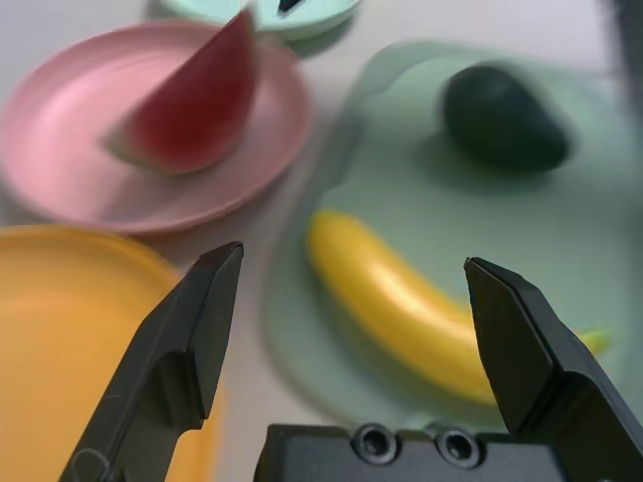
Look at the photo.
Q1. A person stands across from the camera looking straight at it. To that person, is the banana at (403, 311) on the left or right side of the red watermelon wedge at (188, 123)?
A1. left

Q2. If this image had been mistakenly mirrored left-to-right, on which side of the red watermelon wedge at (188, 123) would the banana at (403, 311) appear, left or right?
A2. left

